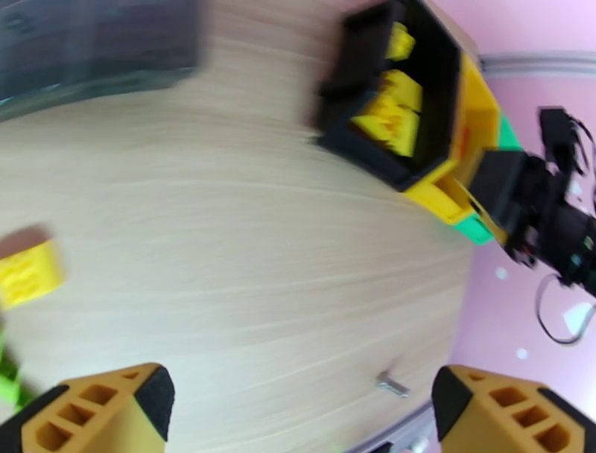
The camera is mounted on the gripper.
the black bin at [436, 89] depth estimate = 287 mm
point [155, 310] depth estimate = 215 mm
point [165, 36] depth estimate = 134 mm
point [534, 124] depth estimate = 440 mm
point [180, 106] depth estimate = 201 mm
